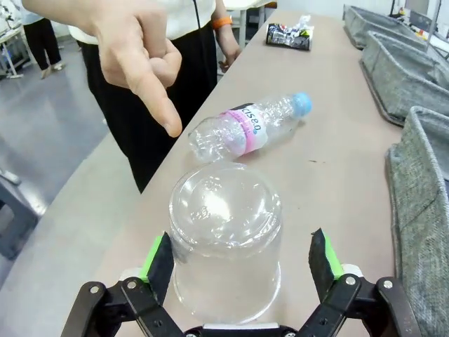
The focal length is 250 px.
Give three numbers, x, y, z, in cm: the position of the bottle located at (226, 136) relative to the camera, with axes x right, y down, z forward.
(0.0, -3.8, 26.2)

